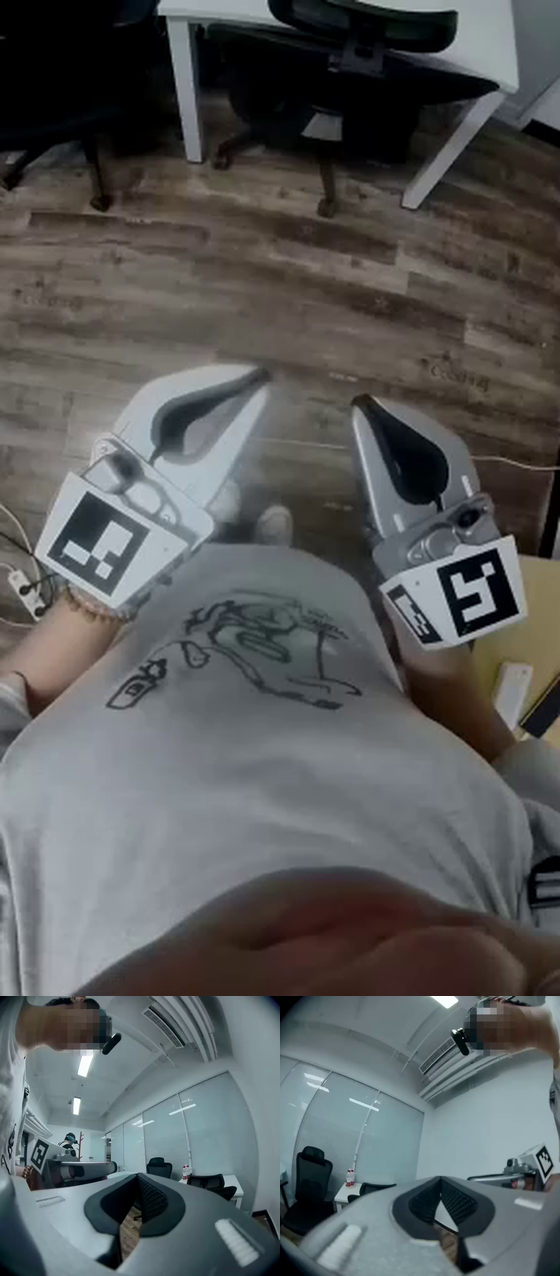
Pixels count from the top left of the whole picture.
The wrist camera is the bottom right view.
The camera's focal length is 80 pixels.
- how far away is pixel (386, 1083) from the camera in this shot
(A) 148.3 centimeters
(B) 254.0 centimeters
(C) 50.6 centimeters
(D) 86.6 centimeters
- A
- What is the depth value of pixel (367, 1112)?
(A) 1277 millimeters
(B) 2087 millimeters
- A
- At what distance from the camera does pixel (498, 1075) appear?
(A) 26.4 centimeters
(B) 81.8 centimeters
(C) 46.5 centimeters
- B
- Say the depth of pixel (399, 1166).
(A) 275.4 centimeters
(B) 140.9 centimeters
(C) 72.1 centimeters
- B
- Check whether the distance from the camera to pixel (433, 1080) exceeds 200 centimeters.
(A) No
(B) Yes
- A
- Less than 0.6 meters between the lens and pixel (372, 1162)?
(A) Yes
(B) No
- B
